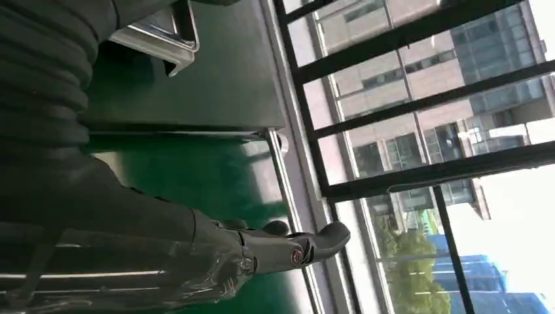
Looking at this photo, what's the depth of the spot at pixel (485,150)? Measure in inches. 82.4 inches
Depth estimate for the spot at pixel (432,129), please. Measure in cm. 222.4 centimetres
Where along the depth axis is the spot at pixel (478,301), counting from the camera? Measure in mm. 2230 millimetres
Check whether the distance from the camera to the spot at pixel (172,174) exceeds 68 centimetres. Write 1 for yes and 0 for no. 0
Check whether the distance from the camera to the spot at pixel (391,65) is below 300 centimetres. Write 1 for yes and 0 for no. 1
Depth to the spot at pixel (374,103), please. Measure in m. 2.384 metres
